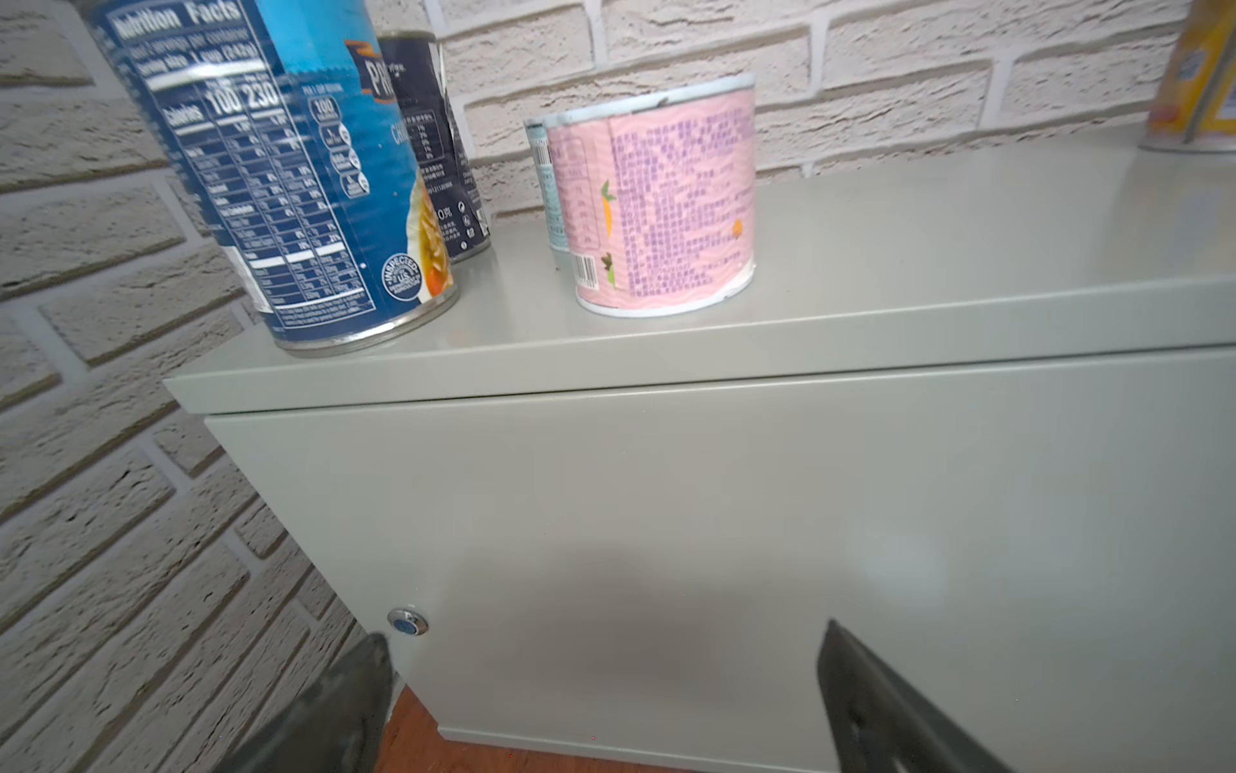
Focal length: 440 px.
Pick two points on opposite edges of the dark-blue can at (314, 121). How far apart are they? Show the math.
True span ≈ 8.0 cm
Edge pixels: (193, 195), (389, 77)
Span in the image = √((389 − 193)² + (195 − 77)²) = 229 px
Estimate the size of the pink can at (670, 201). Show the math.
True span ≈ 6.8 cm
Edge pixels: (564, 223), (753, 185)
Span in the image = √((753 − 564)² + (223 − 185)²) = 193 px
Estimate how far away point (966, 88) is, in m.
0.352
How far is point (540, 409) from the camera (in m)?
0.174
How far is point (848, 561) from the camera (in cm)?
19.1
